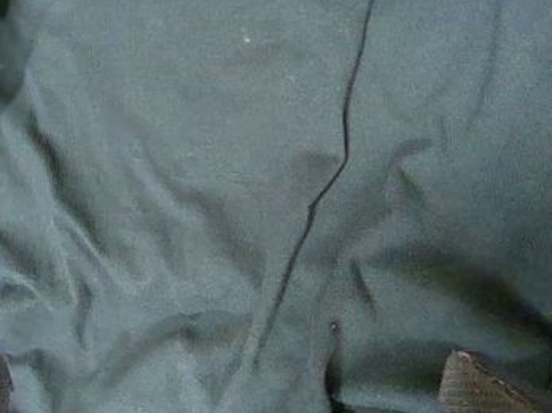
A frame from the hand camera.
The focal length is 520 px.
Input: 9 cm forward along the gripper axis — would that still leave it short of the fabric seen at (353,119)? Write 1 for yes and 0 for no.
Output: 1
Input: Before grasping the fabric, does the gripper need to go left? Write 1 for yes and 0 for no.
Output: 0
